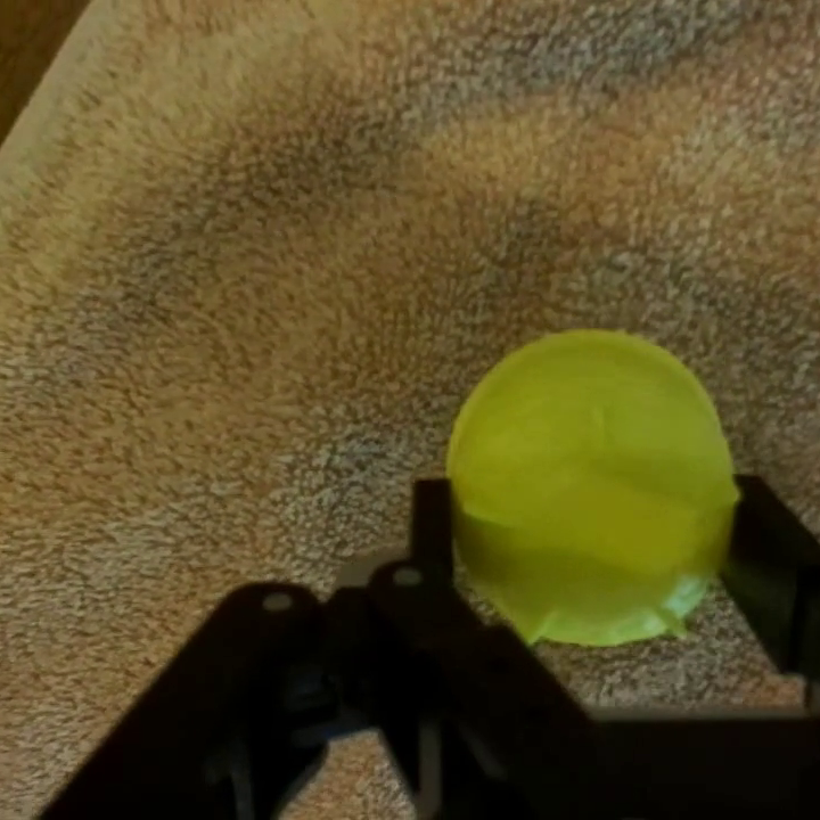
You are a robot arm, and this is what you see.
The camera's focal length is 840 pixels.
(1) Which half of a non-mirrored copy of this photo contains the round yellow cup near (x=587, y=448), right or left?
Solution: Right
(2) Moving sideways, through which edge could the round yellow cup near (x=587, y=448) leave the frame after the shorter trip: left or right?
Solution: Right
